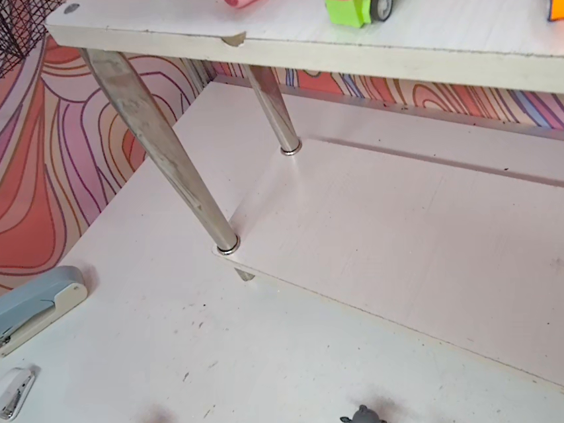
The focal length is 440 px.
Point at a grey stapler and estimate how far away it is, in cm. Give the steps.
Pixel: (24, 308)
Opposite edges: (16, 288), (39, 331)
Size in pixels = sqrt((39 - 16)^2 + (331 - 288)^2) = 49 px
Real size ≈ 6.6 cm
Distance = focal length * real size / size in pixels = 440 * 6.6 / 49 = 59.3 cm
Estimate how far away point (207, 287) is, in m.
0.61
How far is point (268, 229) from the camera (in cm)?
55.2
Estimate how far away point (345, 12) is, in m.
0.21
